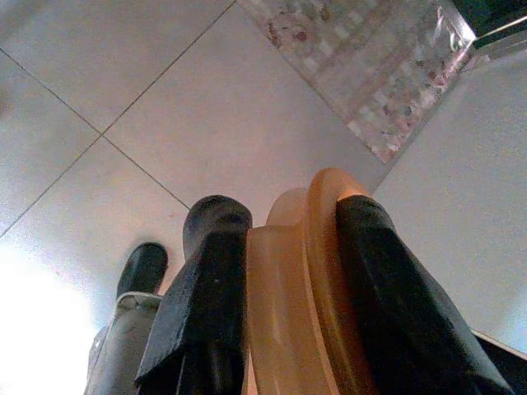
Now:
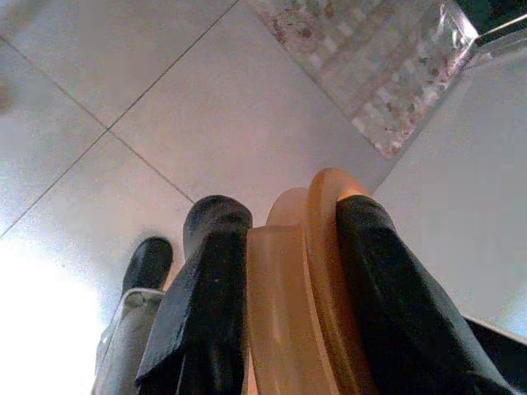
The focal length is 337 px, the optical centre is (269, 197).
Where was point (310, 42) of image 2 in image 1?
[305, 45]
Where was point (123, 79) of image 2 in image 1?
[117, 84]
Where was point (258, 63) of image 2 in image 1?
[253, 67]
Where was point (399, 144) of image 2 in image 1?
[396, 148]
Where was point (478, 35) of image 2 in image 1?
[475, 38]
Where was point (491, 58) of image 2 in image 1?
[489, 60]
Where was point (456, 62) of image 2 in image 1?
[453, 65]
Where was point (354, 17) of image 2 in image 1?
[350, 20]
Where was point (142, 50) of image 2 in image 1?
[136, 55]
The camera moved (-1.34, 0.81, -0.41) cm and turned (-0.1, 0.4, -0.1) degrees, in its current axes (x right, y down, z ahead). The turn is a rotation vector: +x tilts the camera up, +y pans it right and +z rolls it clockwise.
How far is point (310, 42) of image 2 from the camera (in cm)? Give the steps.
Same point in image 1: (305, 45)
Lens distortion: small
Without the rotation = (305, 45) rotated by (0.1, -0.4, 0.1) degrees = (303, 44)
Parallax in x = 303 - 310 = -7 px, too small to triangulate
Estimated depth: about 68.6 cm
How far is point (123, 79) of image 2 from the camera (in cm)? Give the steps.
Same point in image 1: (117, 84)
Lens distortion: small
Without the rotation = (117, 84) rotated by (0.1, -0.4, 0.1) degrees = (114, 83)
Parallax in x = 114 - 123 = -9 px, too small to triangulate
Estimated depth: about 58.7 cm
